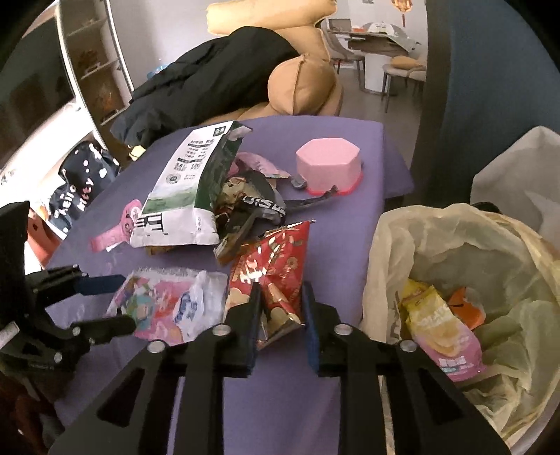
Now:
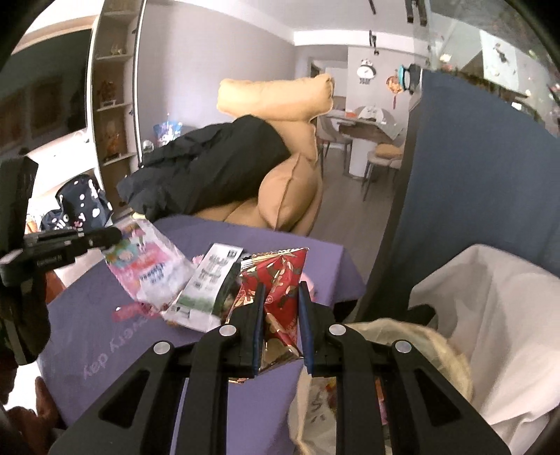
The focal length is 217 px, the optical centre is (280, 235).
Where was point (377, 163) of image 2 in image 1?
[395, 74]
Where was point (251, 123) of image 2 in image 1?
[247, 31]
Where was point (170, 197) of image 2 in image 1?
[165, 115]
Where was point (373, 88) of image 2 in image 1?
[379, 7]
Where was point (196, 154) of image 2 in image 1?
[191, 73]
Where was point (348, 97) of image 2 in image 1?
[353, 17]
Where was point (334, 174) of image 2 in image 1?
[350, 91]
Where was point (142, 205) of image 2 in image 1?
[136, 134]
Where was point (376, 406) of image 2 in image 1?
on the gripper
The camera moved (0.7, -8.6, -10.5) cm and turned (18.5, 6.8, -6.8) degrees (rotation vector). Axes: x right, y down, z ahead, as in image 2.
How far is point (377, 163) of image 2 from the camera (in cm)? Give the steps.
Same point in image 1: (395, 74)
Lens distortion: too large to triangulate
Estimated depth ≈ 184.3 cm
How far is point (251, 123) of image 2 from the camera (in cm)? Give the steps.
Same point in image 1: (247, 31)
Lens distortion: too large to triangulate
Estimated depth ≈ 81.4 cm
